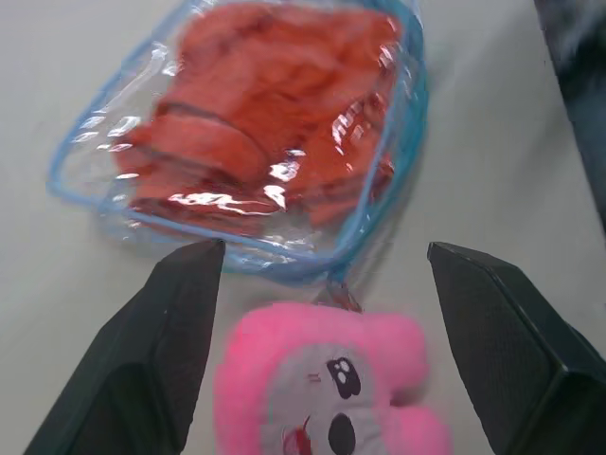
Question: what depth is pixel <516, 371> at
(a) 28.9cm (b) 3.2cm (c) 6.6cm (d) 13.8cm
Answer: (c) 6.6cm

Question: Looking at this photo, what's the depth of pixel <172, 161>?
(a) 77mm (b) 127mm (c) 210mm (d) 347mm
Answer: (c) 210mm

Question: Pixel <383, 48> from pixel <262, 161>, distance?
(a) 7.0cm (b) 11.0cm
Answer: (b) 11.0cm

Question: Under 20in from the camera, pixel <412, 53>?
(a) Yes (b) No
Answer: (a) Yes

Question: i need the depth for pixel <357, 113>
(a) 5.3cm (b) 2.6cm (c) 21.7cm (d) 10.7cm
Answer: (c) 21.7cm

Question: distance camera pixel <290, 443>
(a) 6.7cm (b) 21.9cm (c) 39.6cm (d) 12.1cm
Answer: (d) 12.1cm

